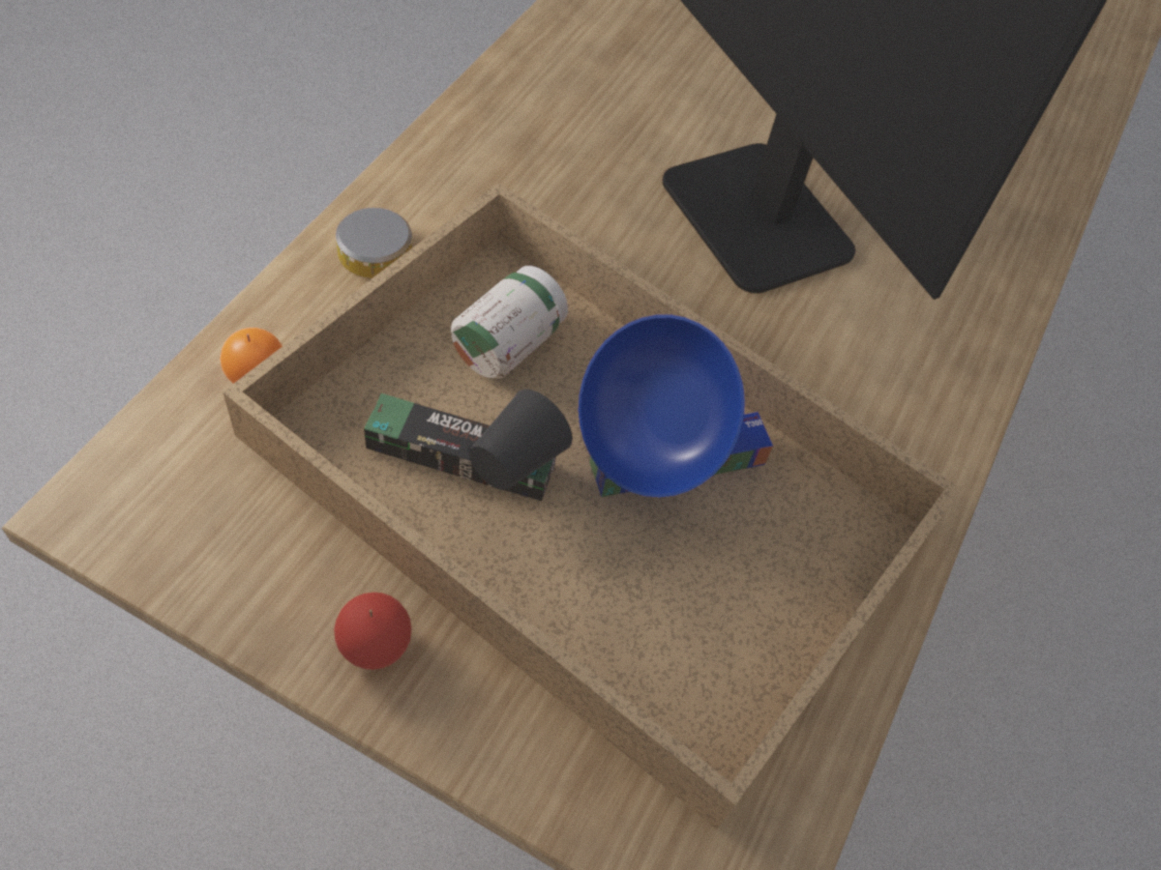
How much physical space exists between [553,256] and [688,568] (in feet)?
1.303

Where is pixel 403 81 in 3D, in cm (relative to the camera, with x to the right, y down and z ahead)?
(-40.0, -80.1, 251.0)

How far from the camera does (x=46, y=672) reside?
1676 mm

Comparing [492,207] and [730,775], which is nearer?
[730,775]

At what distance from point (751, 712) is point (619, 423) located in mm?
308

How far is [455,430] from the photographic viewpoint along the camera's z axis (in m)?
1.102

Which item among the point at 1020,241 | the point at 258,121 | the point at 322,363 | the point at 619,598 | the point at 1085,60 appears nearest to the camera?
the point at 619,598

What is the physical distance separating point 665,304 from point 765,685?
0.410 meters

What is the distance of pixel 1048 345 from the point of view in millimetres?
2262

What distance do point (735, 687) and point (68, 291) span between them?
161.3cm

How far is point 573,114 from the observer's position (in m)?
1.444

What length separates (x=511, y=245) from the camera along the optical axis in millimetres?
1292

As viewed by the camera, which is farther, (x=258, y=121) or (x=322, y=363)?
(x=258, y=121)

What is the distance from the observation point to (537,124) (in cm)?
142.7

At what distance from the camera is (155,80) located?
7.963 feet

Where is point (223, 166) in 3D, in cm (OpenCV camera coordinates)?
(-74.1, -55.8, 230.3)

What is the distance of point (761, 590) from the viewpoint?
1080mm
